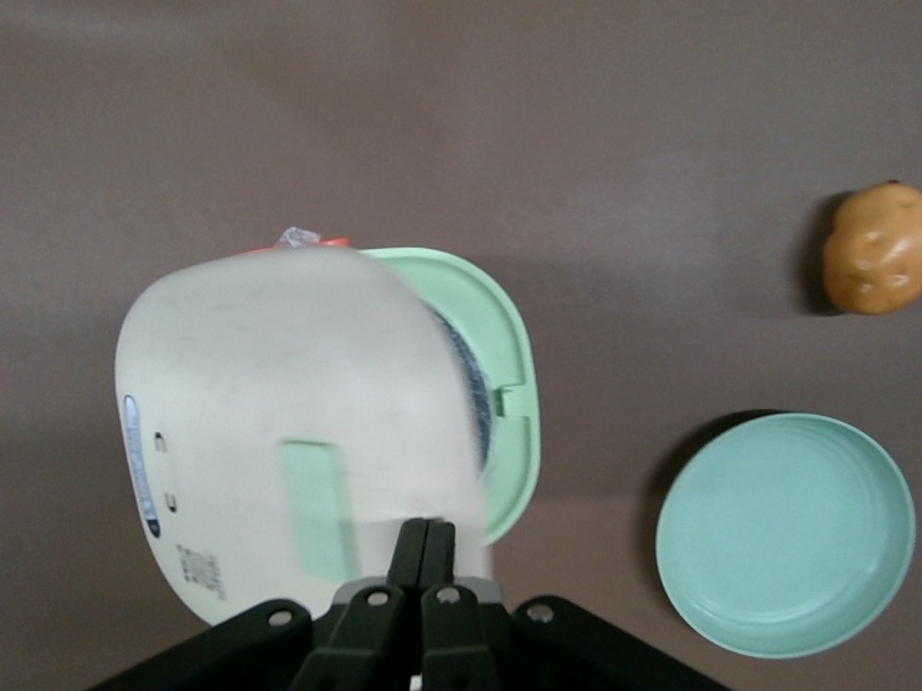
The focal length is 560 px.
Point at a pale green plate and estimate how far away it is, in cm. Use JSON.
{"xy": [785, 533], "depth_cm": 43.7}
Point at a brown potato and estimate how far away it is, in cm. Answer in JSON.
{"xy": [872, 252], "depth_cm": 36.8}
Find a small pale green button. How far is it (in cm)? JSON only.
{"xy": [319, 495], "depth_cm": 17.0}
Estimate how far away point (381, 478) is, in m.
0.162
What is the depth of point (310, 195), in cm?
41.1
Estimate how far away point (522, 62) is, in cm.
40.0
